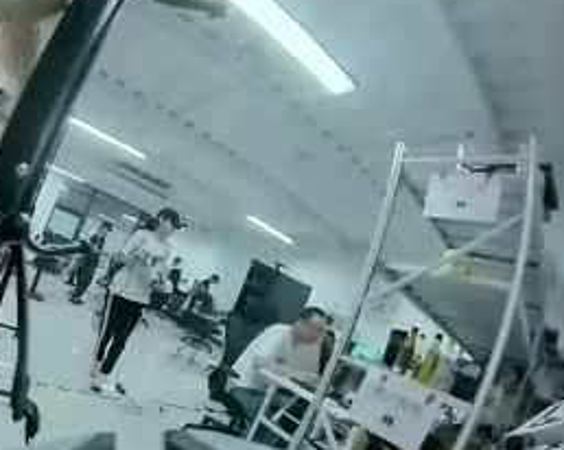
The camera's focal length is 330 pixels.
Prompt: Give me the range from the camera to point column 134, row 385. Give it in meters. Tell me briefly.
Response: 2.40 metres or so.

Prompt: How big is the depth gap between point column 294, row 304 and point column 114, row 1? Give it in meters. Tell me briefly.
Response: 4.10 metres.

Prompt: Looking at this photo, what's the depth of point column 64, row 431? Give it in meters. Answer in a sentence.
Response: It's 1.30 metres away.

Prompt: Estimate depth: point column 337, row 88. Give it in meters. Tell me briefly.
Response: Approximately 2.12 metres.

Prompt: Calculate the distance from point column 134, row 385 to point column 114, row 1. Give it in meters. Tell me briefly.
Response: Roughly 2.84 metres in a straight line.

